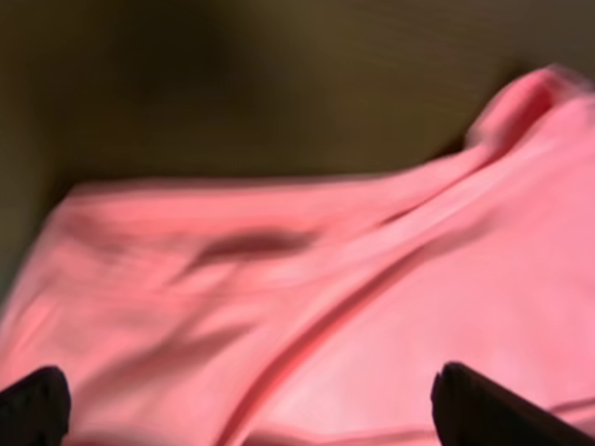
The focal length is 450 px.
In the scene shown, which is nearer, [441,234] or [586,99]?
[441,234]

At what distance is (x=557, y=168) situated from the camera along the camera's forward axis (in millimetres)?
308

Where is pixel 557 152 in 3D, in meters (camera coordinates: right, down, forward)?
(0.169, -0.046, 0.309)

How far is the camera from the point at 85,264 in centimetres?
19.1

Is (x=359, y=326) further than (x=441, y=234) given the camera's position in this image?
No

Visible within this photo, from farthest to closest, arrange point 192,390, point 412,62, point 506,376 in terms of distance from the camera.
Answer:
1. point 506,376
2. point 412,62
3. point 192,390

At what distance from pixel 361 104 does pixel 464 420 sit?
19.3 cm

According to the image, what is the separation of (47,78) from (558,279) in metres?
0.32

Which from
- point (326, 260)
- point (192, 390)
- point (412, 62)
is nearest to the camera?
point (192, 390)

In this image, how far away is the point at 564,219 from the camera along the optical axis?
310 millimetres

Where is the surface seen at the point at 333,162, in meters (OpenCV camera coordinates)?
(0.018, -0.033, 0.242)

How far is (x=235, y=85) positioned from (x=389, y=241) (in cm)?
11.9

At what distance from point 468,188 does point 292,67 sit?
0.13 m

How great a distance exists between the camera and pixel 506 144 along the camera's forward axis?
0.29m

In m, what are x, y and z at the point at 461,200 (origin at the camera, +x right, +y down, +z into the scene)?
(0.097, -0.013, 0.276)

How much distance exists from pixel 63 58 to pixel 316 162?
13.1 cm

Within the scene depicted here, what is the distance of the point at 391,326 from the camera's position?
0.26 meters

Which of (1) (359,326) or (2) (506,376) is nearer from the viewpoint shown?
(1) (359,326)

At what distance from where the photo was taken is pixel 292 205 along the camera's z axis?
0.761 feet

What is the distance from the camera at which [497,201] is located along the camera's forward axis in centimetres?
28.7

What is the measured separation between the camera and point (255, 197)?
224 millimetres

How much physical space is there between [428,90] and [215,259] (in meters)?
0.16

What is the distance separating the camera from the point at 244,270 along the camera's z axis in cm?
22.1
